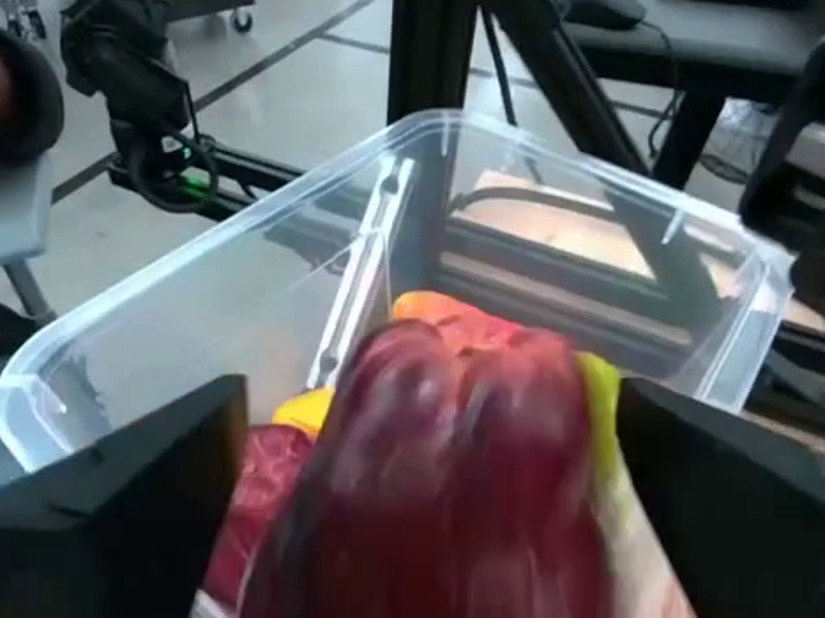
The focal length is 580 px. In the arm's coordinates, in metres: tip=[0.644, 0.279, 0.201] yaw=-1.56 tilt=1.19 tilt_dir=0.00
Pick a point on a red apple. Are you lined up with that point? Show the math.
Red apple: at (430, 459)
Going straight down, the gripper lands at: (432, 417)
Gap right in the image ≈ 0.000 m
Gap up in the image ≈ -0.007 m
Image right, in the arm's axes = (cos(yaw), sin(yaw)) = (cos(-1.56), sin(-1.56)) = (0.011, -1.000)
Image up, in the arm's axes = (-sin(yaw), cos(yaw)) = (1.000, 0.011)
Move = gap right · image right + gap up · image up = 0.000 · (0.011, -1.000) + (-0.007) · (1.000, 0.011) = (-0.007, 0.000) m
New position = tip + move = (0.644, 0.279) + (-0.007, 0.000) = (0.637, 0.279) m
Distance to move = √((-0.007)² + 0.000²) = 0.007 m
Lined up (within 0.02 m)? 0.007 < 0.02, so yes
